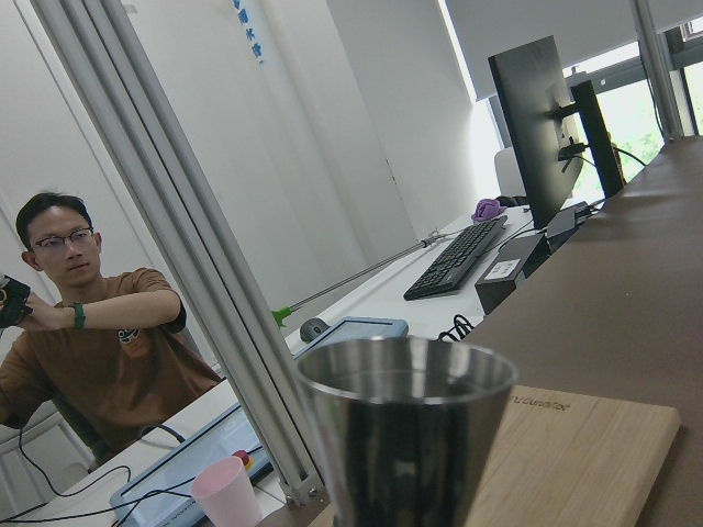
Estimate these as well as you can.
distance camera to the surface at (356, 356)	4.9 inches
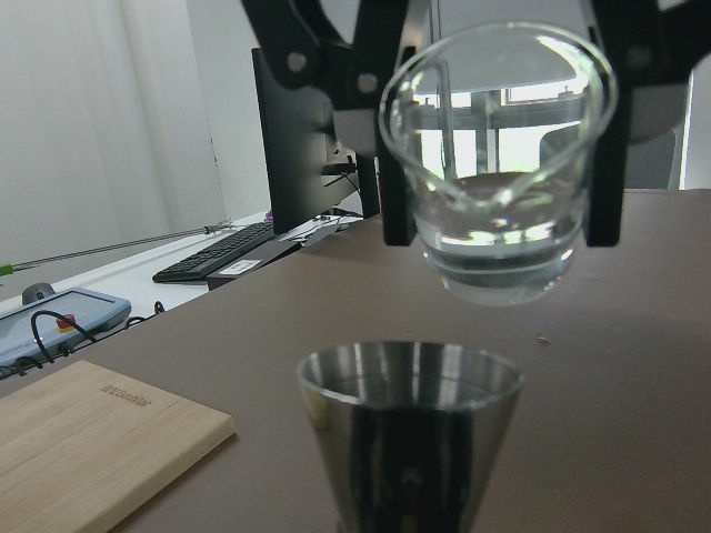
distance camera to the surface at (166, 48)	89.9 inches
